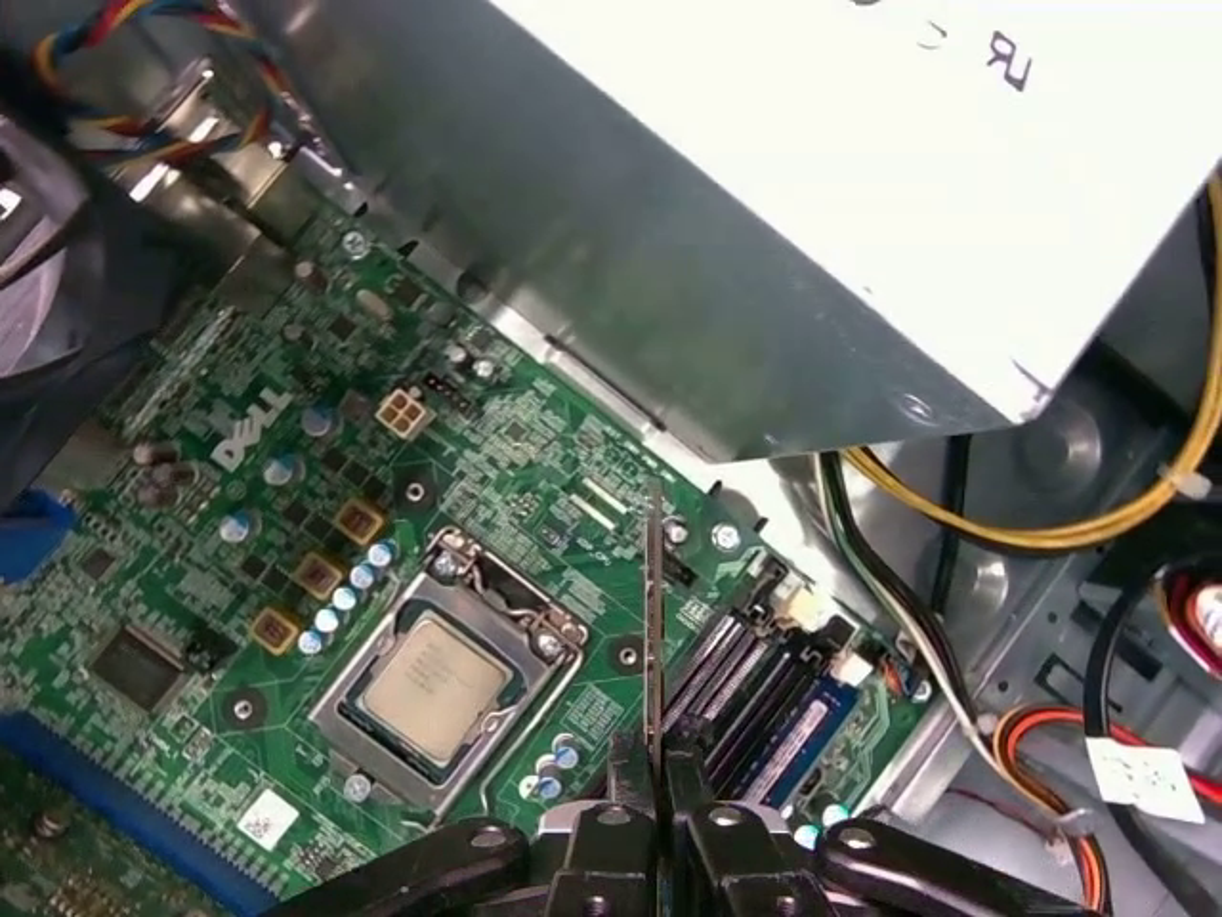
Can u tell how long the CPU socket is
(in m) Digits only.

0.068

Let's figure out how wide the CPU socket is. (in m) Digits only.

0.047

